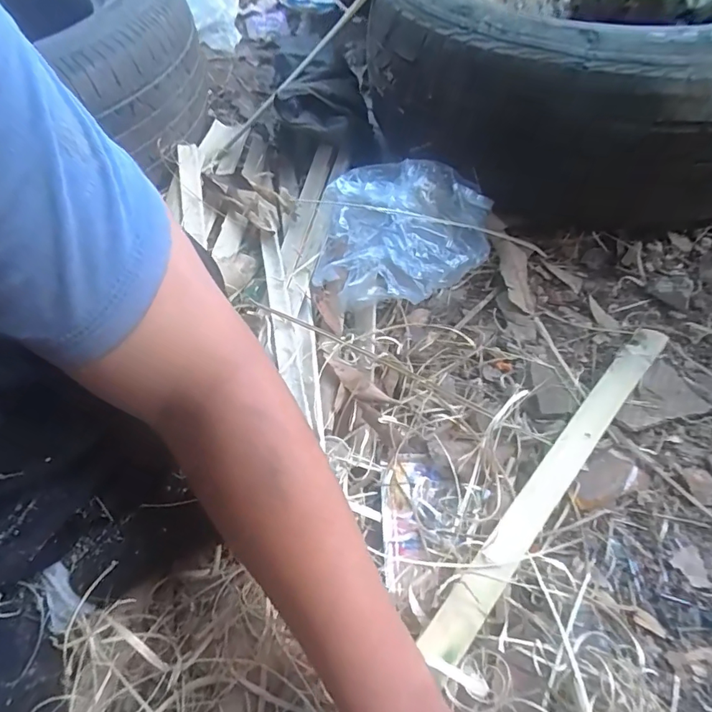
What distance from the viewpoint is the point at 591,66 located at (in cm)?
45.4

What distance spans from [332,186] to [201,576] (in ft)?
1.365

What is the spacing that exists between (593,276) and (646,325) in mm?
78

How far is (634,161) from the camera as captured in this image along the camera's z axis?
0.472m

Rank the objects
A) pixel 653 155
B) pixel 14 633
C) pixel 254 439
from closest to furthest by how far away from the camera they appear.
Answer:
1. pixel 254 439
2. pixel 14 633
3. pixel 653 155

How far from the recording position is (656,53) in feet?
1.406

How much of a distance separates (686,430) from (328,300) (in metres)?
0.359

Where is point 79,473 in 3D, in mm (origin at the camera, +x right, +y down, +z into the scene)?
(-165, 71, 290)

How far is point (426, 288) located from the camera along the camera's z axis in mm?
502

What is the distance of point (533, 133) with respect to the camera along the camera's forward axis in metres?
0.481

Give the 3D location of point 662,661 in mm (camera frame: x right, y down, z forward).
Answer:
(212, 211, 336)

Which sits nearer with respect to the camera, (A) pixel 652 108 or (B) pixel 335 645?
(B) pixel 335 645

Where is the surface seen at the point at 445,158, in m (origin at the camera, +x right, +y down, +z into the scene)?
(0.103, -0.228, 0.559)

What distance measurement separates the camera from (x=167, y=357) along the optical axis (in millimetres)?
231

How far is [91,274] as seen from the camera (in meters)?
0.202

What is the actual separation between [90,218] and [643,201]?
1.766 ft

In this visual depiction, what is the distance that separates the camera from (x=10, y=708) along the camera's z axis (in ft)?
0.940

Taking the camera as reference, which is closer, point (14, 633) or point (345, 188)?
point (14, 633)

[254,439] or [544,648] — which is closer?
[254,439]

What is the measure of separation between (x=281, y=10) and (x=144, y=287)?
3.968 feet

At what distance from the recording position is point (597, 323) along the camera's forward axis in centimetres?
51.3

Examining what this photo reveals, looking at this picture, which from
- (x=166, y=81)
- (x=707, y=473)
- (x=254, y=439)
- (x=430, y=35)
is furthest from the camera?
(x=166, y=81)

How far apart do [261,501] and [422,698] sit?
140 millimetres
